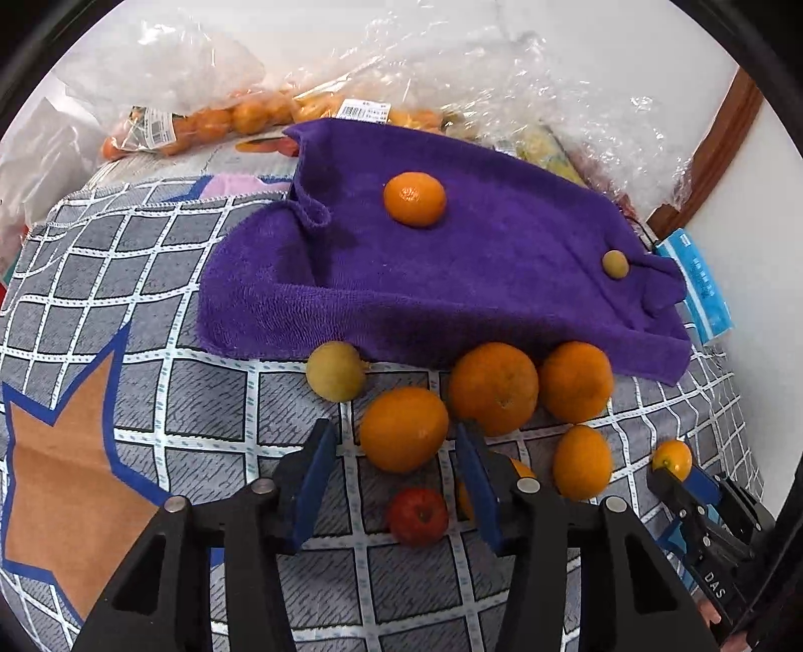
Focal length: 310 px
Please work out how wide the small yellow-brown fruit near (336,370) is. Width-wise, the small yellow-brown fruit near (336,370) comes in at 0.9 inches.
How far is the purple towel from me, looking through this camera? Looking through the camera, the purple towel is about 5.5 inches away.
